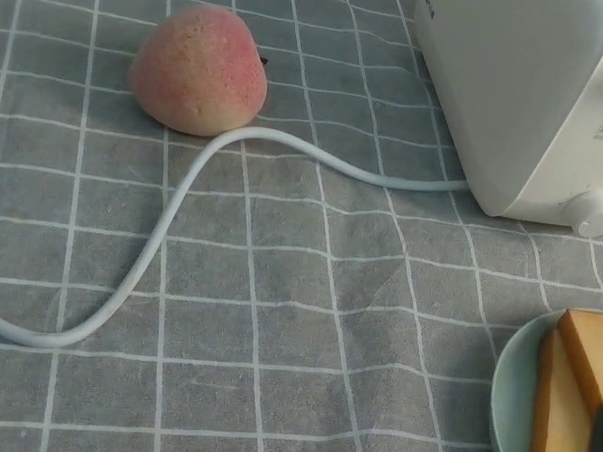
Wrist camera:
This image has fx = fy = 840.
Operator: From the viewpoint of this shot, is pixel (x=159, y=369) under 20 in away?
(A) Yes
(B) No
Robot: (A)
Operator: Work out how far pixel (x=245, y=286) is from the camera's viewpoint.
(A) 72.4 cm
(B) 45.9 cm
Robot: (B)
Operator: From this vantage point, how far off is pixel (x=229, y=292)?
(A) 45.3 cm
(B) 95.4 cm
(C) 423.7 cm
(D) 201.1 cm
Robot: (A)
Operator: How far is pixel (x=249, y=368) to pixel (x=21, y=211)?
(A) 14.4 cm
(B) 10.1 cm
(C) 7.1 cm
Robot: (A)
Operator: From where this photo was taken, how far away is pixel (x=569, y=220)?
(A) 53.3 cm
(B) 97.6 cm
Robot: (A)
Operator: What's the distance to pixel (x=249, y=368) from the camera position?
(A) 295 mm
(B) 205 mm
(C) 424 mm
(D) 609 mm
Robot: (C)
